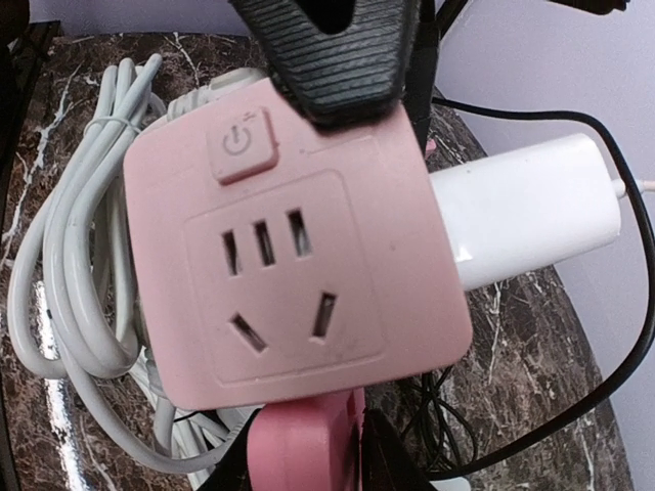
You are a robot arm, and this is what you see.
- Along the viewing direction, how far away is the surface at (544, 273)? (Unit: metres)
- 0.47 m.
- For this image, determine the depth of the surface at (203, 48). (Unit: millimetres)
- 434 mm.
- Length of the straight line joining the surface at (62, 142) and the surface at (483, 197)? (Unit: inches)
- 15 in.
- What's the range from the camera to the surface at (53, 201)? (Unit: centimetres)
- 9 cm.
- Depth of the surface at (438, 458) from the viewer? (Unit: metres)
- 0.25 m.
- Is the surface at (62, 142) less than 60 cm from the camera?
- Yes.
